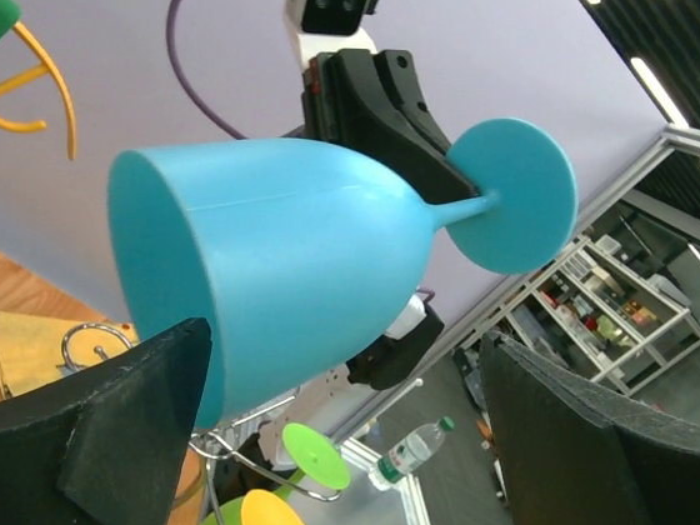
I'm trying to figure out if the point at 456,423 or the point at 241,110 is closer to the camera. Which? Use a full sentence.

In this photo, of the point at 456,423 and the point at 241,110, the one closer to the camera is the point at 241,110.

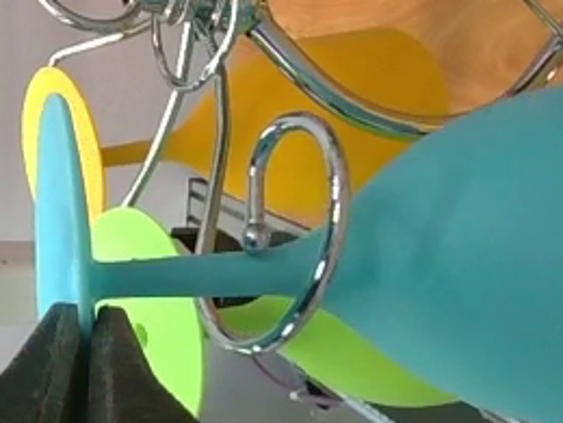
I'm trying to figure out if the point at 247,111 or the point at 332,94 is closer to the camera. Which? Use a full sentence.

In this photo, of the point at 247,111 and the point at 332,94, the one closer to the camera is the point at 332,94.

